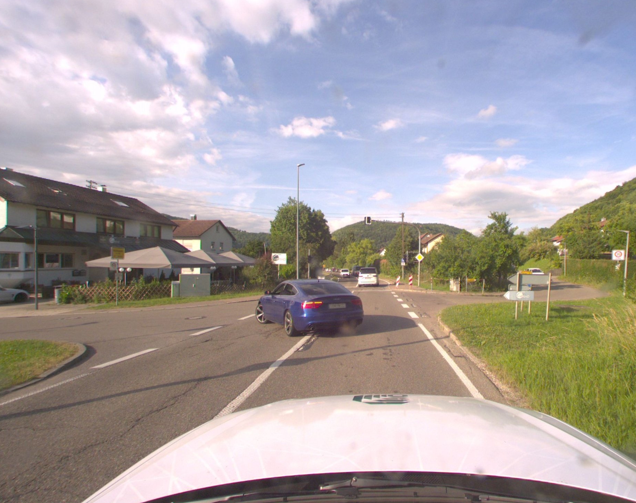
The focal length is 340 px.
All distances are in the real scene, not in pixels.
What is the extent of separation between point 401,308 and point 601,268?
1126 inches

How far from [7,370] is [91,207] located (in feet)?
107

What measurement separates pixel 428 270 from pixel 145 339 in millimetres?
35677

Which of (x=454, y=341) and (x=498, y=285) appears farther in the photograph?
(x=498, y=285)

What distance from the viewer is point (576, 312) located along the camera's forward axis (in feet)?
39.2

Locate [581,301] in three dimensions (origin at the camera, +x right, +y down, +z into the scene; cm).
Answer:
(1453, 267, 1617)

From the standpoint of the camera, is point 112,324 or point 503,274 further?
point 503,274

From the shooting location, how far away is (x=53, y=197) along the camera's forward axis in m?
32.7

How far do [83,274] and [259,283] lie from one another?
1523cm

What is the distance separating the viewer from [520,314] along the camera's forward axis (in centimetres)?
1075

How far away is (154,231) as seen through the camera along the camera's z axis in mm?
41389

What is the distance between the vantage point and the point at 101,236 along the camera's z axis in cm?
3304

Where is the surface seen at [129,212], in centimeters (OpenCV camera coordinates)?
(-1908, -392, 3943)

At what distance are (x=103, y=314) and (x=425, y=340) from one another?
17167 millimetres

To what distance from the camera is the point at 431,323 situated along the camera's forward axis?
940cm

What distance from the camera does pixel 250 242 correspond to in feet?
171

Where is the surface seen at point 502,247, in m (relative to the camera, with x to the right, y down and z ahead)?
(14.59, -0.32, 24.34)

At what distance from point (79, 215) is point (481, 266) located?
34.2 meters

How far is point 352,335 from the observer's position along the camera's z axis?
793 cm

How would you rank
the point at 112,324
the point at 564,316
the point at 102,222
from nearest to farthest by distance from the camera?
the point at 564,316 → the point at 112,324 → the point at 102,222

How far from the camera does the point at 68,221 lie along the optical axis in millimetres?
33783

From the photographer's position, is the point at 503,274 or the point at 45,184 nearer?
the point at 503,274

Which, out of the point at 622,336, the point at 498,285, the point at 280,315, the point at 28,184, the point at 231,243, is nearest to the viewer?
the point at 622,336
